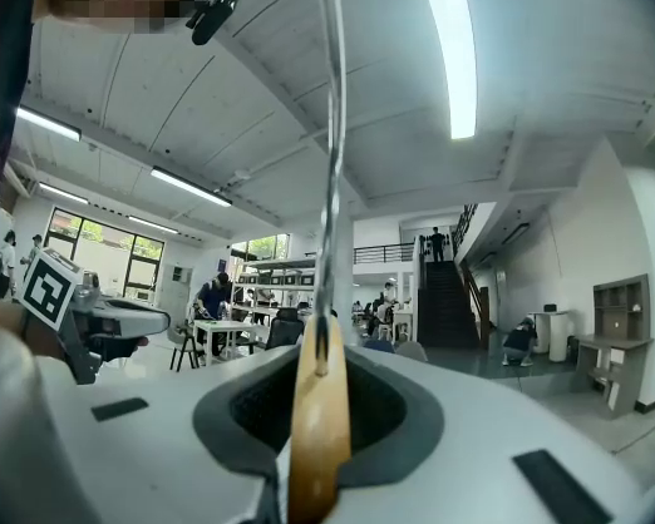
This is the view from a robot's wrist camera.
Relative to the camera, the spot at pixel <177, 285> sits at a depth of 457.5 cm.
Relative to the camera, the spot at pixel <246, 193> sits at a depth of 283.5 cm.
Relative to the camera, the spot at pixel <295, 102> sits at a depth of 130.5 cm.
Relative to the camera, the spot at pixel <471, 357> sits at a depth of 256.8 cm.
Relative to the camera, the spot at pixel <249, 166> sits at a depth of 215.9 cm.
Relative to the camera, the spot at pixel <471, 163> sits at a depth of 180.2 cm.
